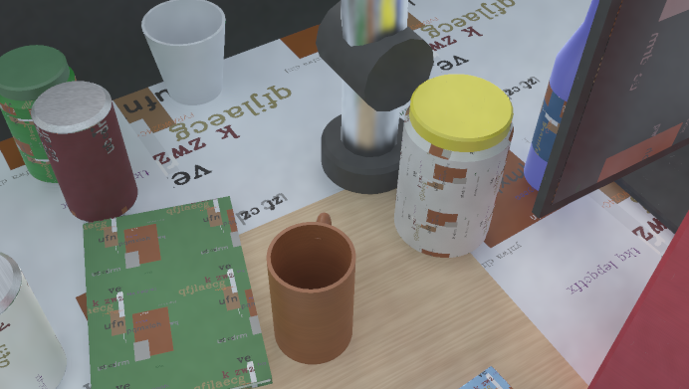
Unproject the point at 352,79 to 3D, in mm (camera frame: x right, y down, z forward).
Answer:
(7, -98, 612)

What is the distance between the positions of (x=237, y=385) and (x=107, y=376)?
103 millimetres

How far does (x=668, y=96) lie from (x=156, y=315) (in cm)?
43.4

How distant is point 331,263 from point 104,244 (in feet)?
0.71

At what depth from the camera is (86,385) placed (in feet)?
1.86

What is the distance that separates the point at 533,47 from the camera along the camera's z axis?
87.9 centimetres

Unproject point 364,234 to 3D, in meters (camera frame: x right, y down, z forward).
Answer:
(0.019, 0.037, 0.675)

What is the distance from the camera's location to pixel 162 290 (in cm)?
61.8

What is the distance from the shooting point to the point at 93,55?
0.86m

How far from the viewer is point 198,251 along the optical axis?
0.65 m

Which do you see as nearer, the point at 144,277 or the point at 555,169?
the point at 555,169

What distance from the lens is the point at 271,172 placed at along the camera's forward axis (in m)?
0.73

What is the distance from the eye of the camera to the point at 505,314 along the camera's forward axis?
0.62m

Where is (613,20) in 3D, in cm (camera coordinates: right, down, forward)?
(15.6, -10.1, 42.0)

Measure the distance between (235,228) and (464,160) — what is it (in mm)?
228

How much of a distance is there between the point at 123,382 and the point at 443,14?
1.972 feet

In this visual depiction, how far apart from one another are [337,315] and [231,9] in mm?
532

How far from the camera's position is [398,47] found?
1.938 feet

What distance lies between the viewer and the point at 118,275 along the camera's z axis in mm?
628
